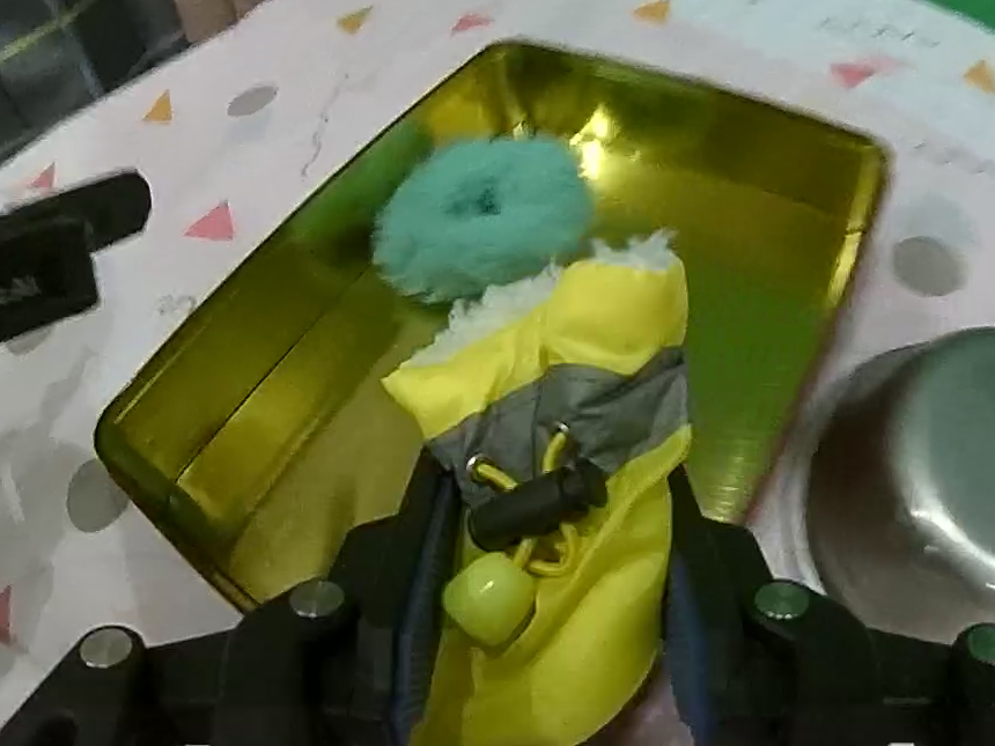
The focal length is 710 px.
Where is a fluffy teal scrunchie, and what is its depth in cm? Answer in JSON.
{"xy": [485, 213], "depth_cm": 26.5}
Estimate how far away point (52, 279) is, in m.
0.116
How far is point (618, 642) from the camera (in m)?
0.082
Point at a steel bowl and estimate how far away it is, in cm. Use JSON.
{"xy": [973, 464], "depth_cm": 15.9}
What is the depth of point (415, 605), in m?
0.082
